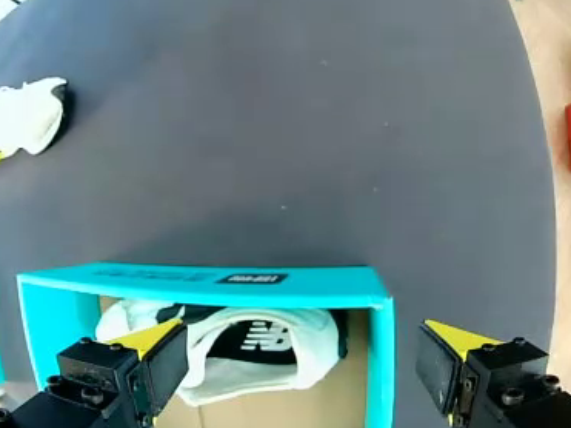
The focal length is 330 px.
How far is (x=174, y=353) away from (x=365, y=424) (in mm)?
326

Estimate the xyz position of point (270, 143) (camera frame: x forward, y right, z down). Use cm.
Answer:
(35.6, -1.7, -7.8)

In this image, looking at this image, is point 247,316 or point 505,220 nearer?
point 247,316

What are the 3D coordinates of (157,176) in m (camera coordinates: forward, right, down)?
(0.383, -0.160, -0.046)

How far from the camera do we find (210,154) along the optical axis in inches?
14.55

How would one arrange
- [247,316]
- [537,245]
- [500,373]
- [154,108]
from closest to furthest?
[500,373], [247,316], [537,245], [154,108]

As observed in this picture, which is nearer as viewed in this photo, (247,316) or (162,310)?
(247,316)

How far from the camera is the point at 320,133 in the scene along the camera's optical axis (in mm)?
346

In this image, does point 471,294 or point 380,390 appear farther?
point 471,294

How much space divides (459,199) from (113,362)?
342 millimetres

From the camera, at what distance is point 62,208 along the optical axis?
1.370 ft

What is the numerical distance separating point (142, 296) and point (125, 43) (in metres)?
0.393

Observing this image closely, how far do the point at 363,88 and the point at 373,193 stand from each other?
11.9 centimetres

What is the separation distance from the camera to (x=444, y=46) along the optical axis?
1.051 ft

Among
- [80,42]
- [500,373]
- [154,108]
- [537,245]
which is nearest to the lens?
[500,373]

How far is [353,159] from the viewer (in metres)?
0.338

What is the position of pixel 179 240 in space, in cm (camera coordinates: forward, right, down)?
(37.4, -12.7, 3.3)

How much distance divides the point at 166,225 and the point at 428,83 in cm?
35.1

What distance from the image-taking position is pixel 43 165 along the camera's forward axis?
0.432 meters

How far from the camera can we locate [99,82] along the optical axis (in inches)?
16.26

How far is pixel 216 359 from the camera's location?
11.72 inches

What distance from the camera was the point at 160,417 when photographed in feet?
1.209

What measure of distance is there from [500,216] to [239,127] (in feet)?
1.035
